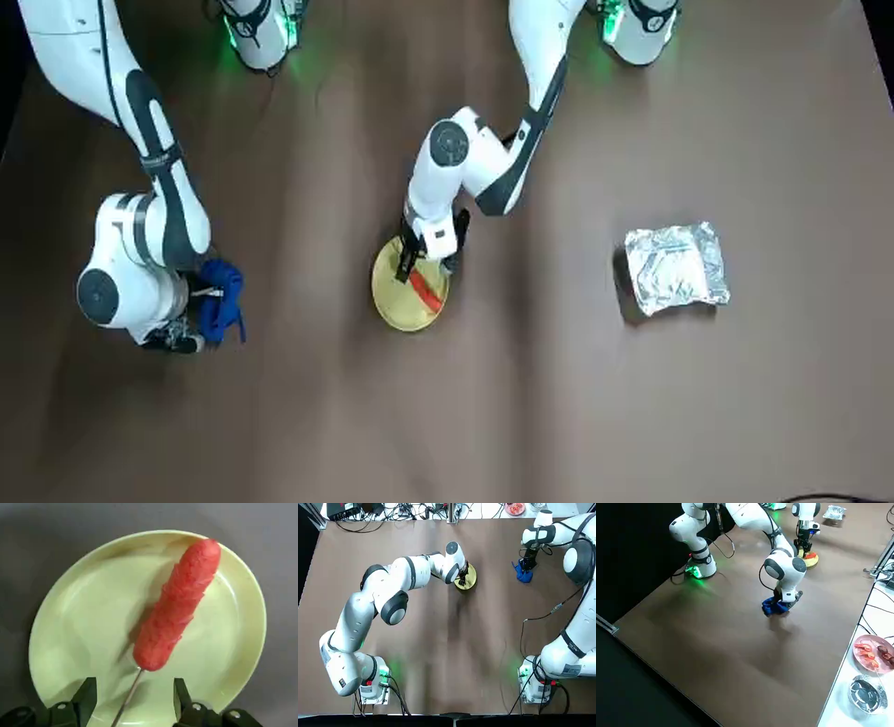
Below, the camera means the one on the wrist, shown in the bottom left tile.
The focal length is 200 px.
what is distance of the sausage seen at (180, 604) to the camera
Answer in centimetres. 12.1 centimetres.
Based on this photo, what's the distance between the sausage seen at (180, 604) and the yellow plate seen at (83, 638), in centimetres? 7.3 centimetres.
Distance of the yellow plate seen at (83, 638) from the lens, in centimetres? 14.4 centimetres.
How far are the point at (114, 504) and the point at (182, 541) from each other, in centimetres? 4.9 centimetres.
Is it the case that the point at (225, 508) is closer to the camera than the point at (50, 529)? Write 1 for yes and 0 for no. 0
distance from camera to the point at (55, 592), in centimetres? 11.9 centimetres.
